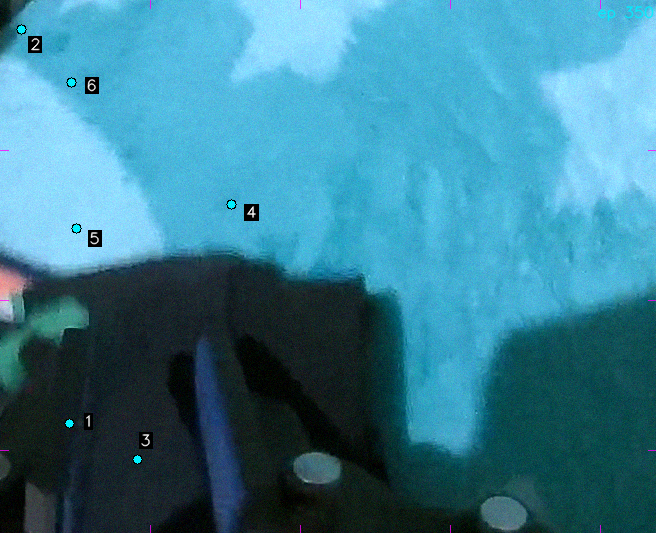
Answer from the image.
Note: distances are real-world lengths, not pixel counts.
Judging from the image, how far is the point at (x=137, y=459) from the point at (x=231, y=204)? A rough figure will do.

Straight line: 0.08 m.

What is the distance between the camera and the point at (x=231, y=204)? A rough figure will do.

Maybe 0.18 m.

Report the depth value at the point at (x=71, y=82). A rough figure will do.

Maybe 0.23 m.

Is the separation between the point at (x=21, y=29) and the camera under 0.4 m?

yes

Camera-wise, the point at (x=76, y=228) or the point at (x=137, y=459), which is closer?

the point at (x=137, y=459)

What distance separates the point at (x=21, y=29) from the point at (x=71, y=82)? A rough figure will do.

It's about 0.06 m.

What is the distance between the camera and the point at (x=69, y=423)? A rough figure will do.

I'd estimate 0.09 m.

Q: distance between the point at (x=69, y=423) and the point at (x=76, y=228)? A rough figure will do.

Around 0.14 m, point to point.

